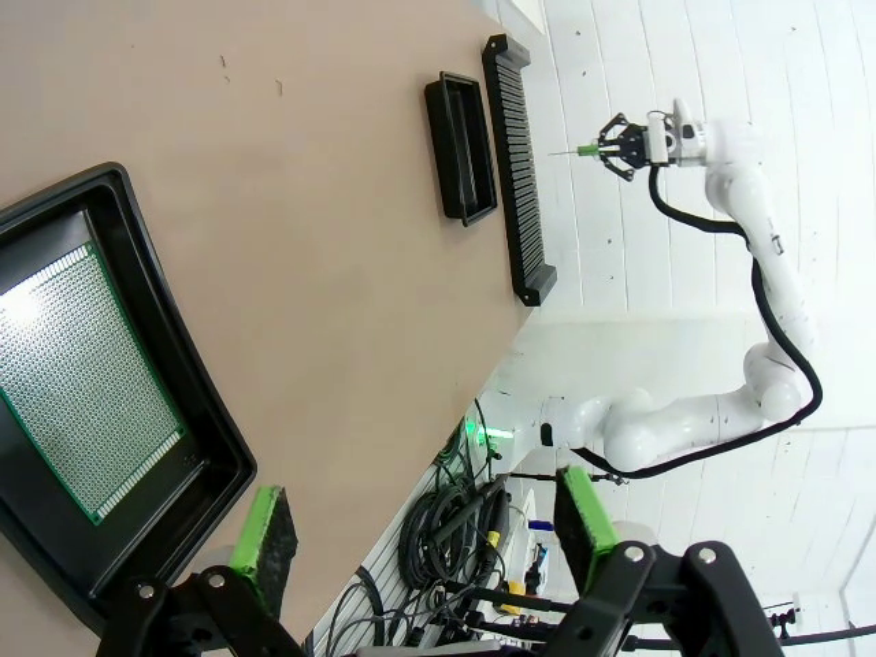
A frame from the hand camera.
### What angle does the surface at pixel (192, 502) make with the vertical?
21°.

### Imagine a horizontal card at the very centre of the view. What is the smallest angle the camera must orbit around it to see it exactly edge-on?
25°.

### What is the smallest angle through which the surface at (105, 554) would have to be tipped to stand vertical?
89°.

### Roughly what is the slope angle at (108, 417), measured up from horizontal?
1°.

